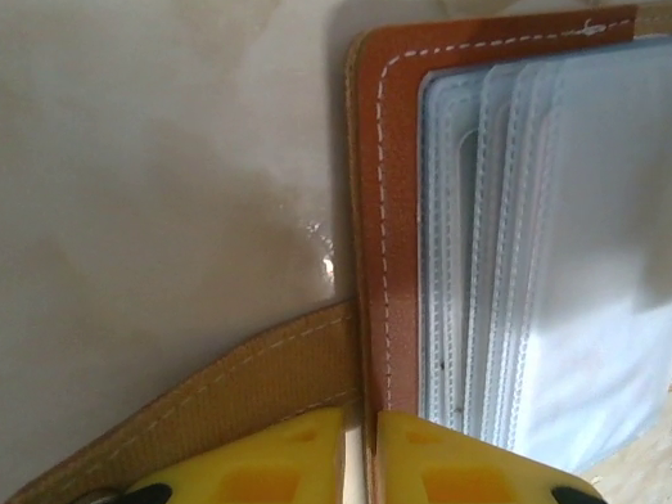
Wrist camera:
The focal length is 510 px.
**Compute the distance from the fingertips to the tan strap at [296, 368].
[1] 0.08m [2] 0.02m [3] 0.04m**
[2]

